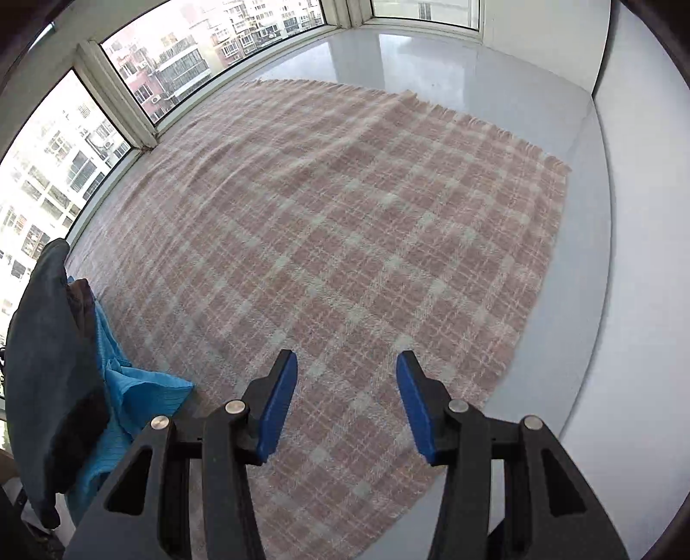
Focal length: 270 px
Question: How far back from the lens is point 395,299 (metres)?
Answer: That's 0.190 m.

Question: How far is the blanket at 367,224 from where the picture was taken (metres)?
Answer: 0.220 m or so.

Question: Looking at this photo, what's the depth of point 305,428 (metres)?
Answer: Around 0.166 m.

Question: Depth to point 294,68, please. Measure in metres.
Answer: Point 294,68 sits about 0.416 m away.

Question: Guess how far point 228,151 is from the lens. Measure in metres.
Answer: About 0.310 m from the camera.

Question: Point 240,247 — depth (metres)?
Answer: 0.238 m.

